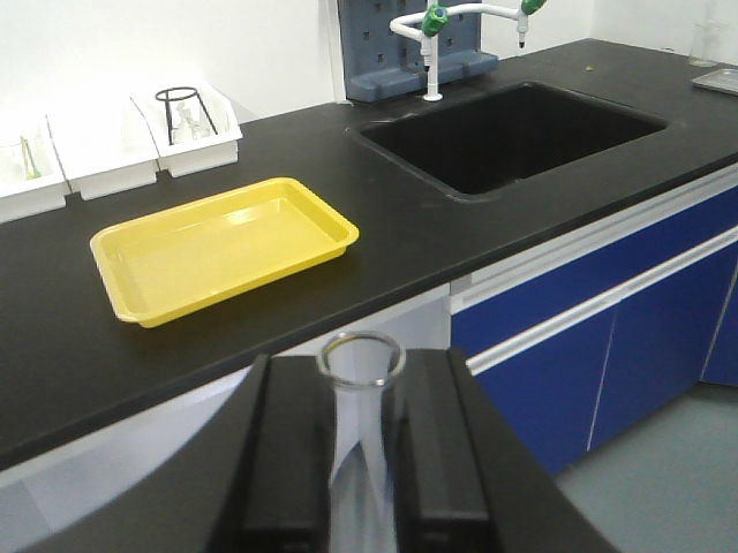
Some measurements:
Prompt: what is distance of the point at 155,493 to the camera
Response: about 0.075 metres

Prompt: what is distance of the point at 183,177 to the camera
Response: about 1.083 metres

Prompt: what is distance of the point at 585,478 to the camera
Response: about 1.324 metres

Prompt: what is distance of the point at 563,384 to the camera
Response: about 1.107 metres

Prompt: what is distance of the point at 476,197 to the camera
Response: about 0.923 metres

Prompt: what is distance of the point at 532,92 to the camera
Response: about 1.400 metres

